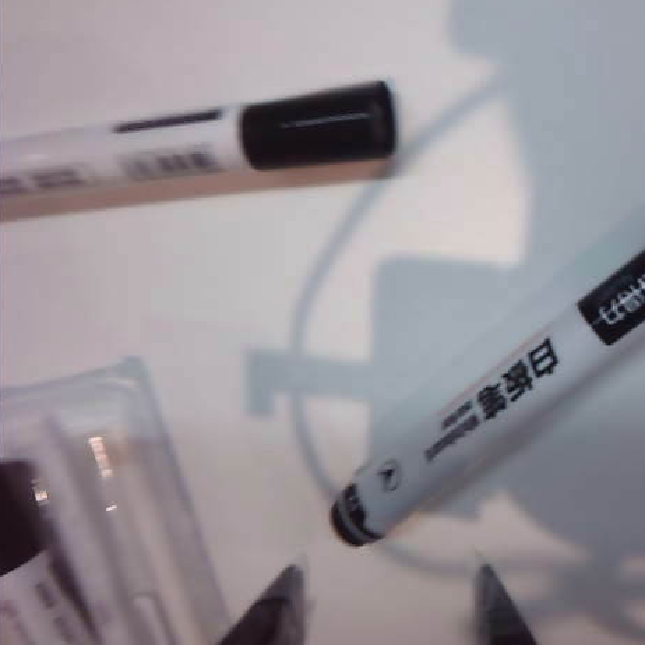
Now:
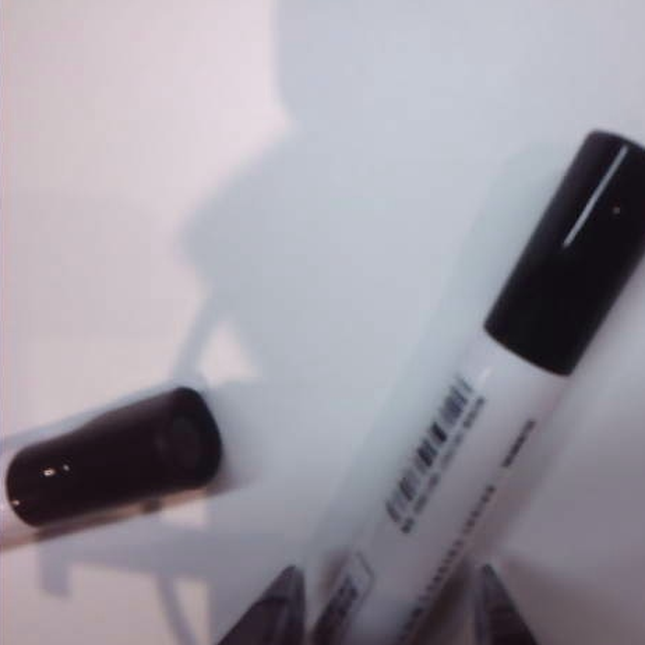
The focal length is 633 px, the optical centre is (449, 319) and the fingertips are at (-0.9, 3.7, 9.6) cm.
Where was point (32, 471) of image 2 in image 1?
[268, 122]
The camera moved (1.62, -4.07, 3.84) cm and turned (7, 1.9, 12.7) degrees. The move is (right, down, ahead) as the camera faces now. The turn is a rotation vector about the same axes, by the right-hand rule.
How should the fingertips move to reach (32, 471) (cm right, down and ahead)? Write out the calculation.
Same point in image 1: (268, 122)
Lens distortion: small
Without the rotation = (268, 122) rotated by (-7, -1.9, -12.7) degrees = (220, 248)
Shift in y = 248 − 471 = -223 px
Pixels from centre = 248 − 319 = -71 px
Depth = (focal length × move down − pixels from centre × move ahead) ÷ shift = (633 × (-4.07) − (-71) × 3.84) ÷ (-223) = (-2576.31 − (-272.64)) ÷ (-223) = -2303.67 ÷ (-223) = 10.3 cm
Right of the camera = (x − centre x) × depth ÷ focal length = (32 − 449) × 10.3 ÷ 633 = -6.8 cm
Down from the camera = (y − centre y) × depth ÷ focal length = (471 − 319) × 10.3 ÷ 633 = 2.5 cm
From the fingertips = (right, down, depth) − fingertips = (-6.8, 2.5, 10.3) − (-0.9, 3.7, 9.6) = (-5.9, -1.2, 0.7) cm
Between the fingers? no
